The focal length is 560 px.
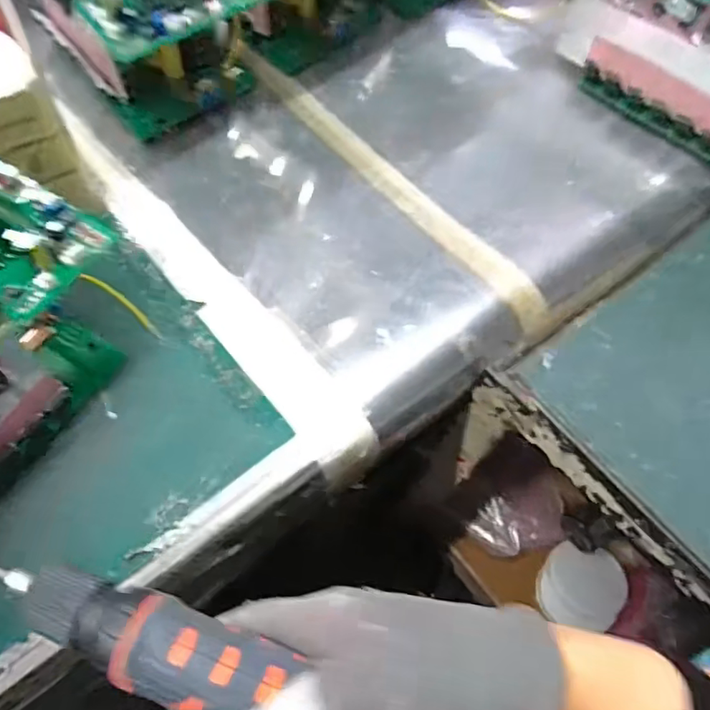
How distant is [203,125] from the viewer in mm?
520

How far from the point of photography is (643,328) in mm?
427

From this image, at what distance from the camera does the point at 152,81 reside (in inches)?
20.55

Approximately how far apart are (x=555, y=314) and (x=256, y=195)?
254 millimetres

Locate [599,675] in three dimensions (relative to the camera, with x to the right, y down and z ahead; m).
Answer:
(0.095, 0.126, 0.213)

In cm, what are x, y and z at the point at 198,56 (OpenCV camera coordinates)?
(-14.3, -26.2, 53.3)

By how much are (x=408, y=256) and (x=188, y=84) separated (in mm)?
267

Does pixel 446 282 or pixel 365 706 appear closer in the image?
pixel 365 706

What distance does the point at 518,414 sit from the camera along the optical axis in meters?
0.403

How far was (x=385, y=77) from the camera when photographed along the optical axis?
54.9cm

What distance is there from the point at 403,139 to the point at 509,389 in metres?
0.242

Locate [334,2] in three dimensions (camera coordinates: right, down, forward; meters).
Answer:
(-0.023, -0.327, 0.580)

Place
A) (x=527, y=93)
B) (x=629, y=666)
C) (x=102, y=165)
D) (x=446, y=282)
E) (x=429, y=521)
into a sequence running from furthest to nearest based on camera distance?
(x=429, y=521)
(x=527, y=93)
(x=102, y=165)
(x=446, y=282)
(x=629, y=666)

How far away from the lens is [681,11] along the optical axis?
470 millimetres

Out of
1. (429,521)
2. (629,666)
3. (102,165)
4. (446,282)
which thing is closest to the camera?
(629,666)

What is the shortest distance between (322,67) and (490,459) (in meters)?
0.464

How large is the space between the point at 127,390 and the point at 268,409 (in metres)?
0.101

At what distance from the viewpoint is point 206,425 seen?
370 millimetres

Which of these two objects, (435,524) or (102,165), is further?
(435,524)

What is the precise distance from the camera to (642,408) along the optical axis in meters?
0.396

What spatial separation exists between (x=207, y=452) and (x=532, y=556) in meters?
0.552

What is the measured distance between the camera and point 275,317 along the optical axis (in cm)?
41.3

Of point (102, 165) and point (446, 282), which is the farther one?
point (102, 165)
